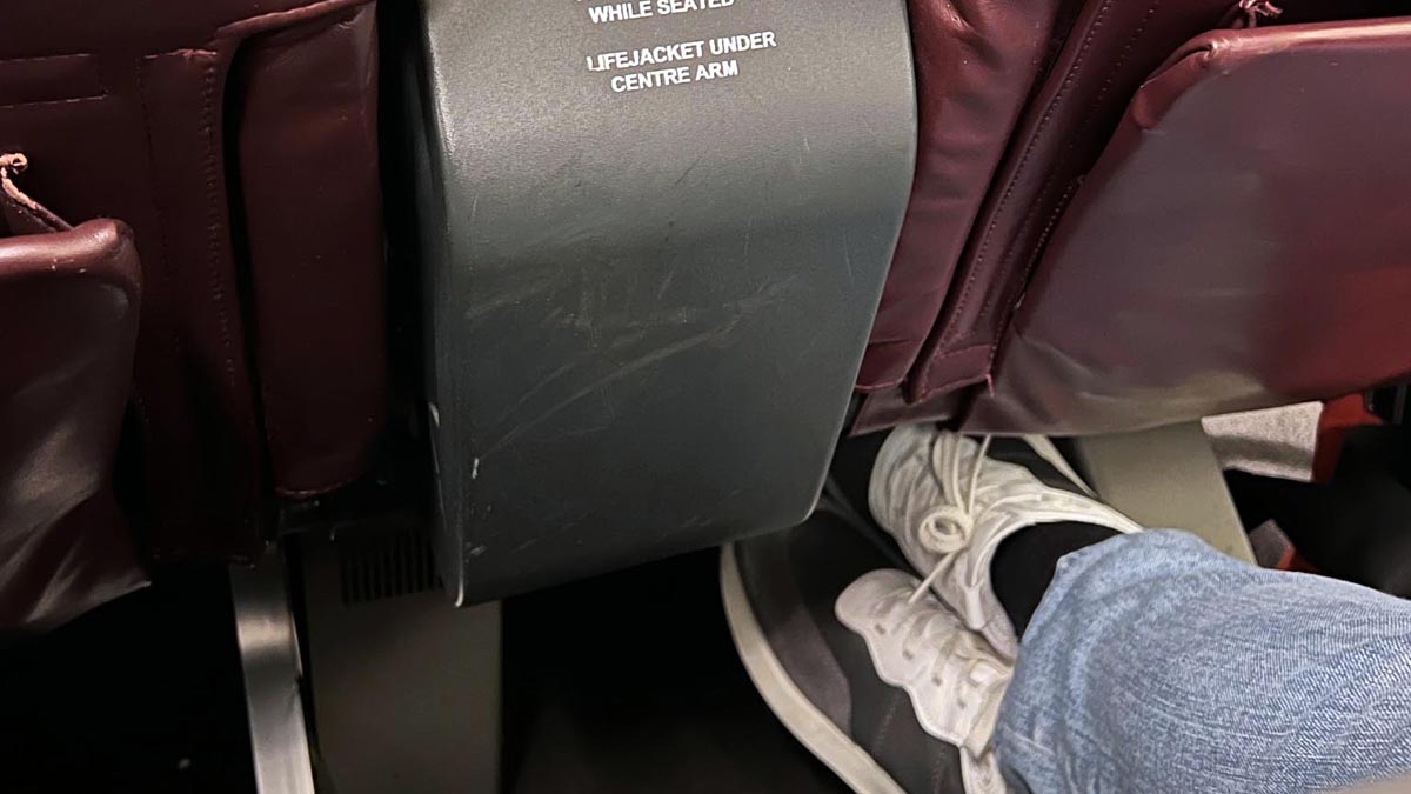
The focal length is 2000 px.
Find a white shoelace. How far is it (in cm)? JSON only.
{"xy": [953, 514], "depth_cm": 135.1}
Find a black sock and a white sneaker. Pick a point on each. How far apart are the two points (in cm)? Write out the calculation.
Black sock: pixel (1036, 564), depth ≈ 131.7 cm
White sneaker: pixel (967, 515), depth ≈ 135.2 cm
Offset across the image ≈ 5.0 cm
Depth offset = 135.2 - 131.7 = 3.5 cm
Distance = √(offset across the image² + depth offset²) = √(5.0² + 3.5²) = 6.1 cm
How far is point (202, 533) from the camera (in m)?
1.060
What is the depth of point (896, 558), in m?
1.429
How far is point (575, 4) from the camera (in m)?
0.915
